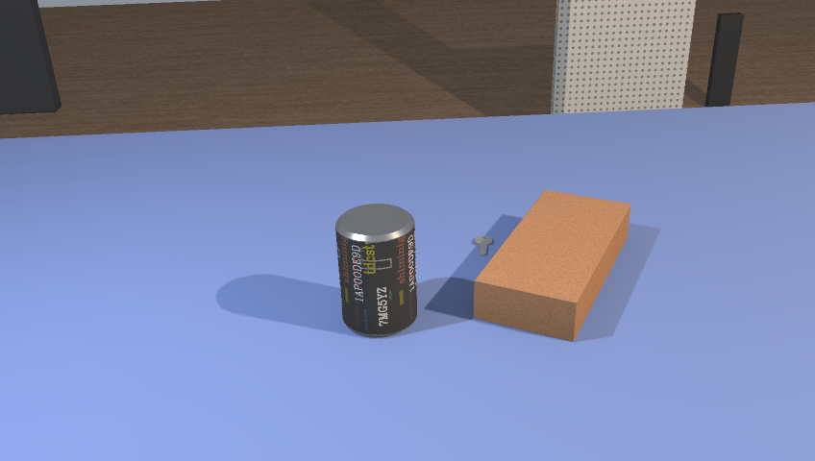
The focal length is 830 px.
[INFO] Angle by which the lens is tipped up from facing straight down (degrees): 62
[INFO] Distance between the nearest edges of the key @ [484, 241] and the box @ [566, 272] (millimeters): 34
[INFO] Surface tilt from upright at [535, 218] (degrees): 90
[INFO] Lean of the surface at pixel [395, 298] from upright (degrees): 0
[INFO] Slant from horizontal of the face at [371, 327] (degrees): 90
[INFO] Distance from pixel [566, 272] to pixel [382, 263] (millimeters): 184
